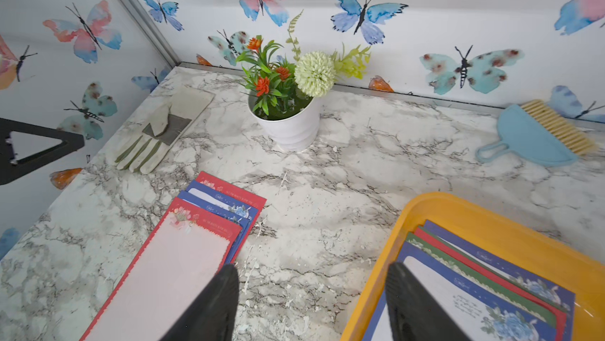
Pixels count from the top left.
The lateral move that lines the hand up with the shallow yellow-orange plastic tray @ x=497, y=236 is 240 mm to the right.
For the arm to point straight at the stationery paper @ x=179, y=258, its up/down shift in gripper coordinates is 259 mm down.
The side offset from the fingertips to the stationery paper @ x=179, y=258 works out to 218 mm to the left.
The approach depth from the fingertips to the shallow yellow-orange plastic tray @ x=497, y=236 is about 160 mm.
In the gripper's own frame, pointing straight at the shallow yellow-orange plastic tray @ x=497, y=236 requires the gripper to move down.
